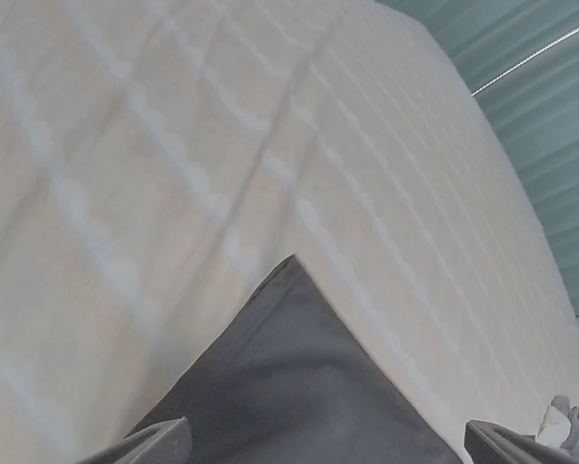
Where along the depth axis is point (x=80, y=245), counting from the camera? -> It's about 0.156 m away.
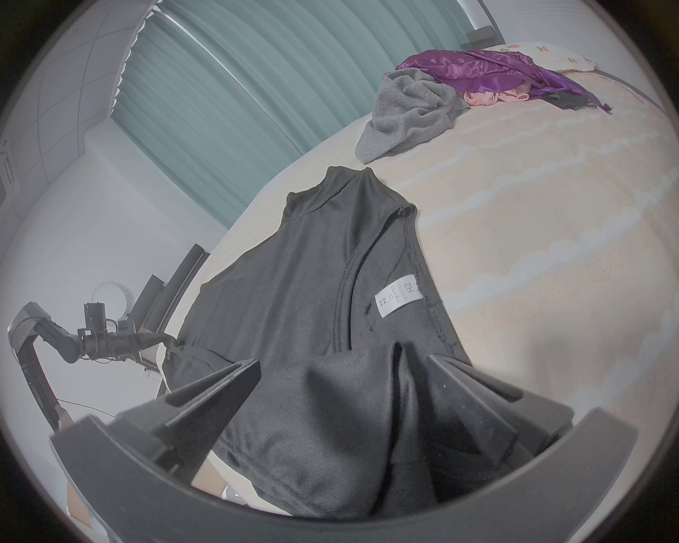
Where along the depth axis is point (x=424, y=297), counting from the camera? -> It's about 0.109 m away.
